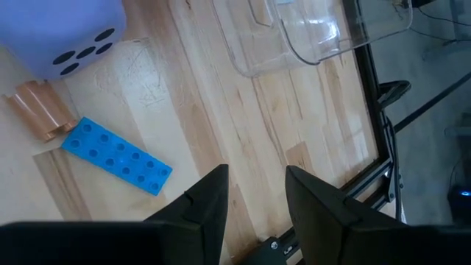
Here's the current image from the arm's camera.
Would pushing the purple die @ (63, 29) toward the gripper mean moving it rightward in the camera's view?
(a) yes
(b) no
(a)

If the robot must leave behind whichever item appears nearer the bottom of the photo, which of the flat blue brick @ (116, 156) or the purple die @ (63, 29) does it take?
(a) the purple die
(b) the flat blue brick
(a)

